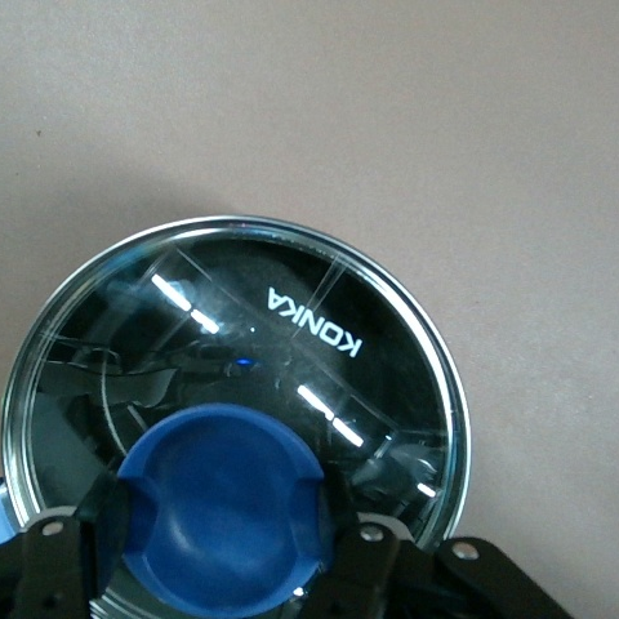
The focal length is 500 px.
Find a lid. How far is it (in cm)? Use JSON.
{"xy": [259, 315], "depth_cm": 18.2}
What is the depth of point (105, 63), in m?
0.25
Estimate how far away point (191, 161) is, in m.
0.25
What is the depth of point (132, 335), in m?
0.19
